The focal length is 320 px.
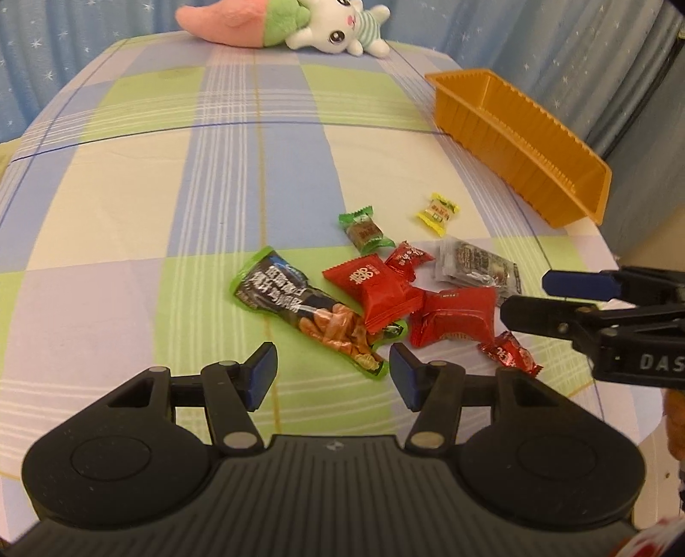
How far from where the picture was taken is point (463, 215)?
0.30 metres

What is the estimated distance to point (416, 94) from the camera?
42.9 cm

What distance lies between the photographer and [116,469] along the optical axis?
0.04 metres

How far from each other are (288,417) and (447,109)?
0.37 meters

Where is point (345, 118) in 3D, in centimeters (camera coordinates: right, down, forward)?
(1.4, -18.2, 35.2)

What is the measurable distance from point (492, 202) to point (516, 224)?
0.04 metres

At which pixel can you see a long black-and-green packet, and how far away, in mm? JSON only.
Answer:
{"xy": [306, 311], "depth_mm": 193}

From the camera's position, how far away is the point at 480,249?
251 millimetres

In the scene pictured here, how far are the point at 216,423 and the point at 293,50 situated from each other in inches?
22.46

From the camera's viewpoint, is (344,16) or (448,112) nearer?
(448,112)

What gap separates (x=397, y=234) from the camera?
0.882ft

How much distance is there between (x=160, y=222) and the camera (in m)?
0.23

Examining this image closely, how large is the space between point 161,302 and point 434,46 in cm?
83.8

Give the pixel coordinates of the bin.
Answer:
(519, 142)

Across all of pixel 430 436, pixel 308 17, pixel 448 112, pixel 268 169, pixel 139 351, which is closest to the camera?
pixel 430 436

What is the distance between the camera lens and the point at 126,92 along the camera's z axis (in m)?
0.33

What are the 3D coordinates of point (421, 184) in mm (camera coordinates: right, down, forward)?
(89, -90, 312)

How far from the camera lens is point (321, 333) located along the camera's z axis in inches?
7.59

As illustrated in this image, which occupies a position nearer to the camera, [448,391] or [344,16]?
[448,391]
